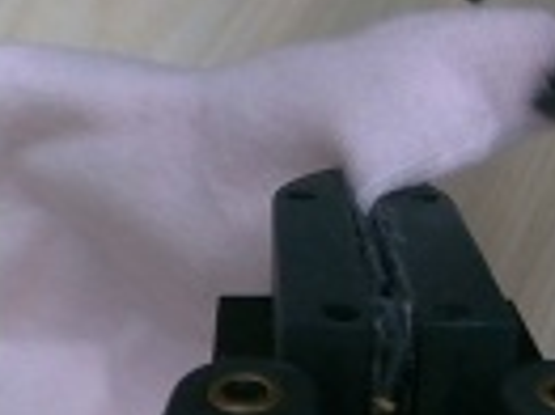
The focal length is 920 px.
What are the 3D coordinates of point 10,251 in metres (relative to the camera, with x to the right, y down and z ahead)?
(-0.043, 0.007, 0.149)

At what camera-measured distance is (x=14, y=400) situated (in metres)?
0.162

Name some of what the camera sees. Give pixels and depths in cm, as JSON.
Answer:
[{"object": "pink sock", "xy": [184, 175], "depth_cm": 11.5}]

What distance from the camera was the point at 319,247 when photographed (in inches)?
3.51

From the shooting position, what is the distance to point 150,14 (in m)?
0.205

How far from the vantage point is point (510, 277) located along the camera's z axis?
0.176 m

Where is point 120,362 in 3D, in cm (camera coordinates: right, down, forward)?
(-2.8, 2.7, 16.4)

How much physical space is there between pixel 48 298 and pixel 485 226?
0.084m

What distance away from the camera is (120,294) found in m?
0.150

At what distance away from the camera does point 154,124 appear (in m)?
0.114

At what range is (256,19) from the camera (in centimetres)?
20.5

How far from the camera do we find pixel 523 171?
187 mm
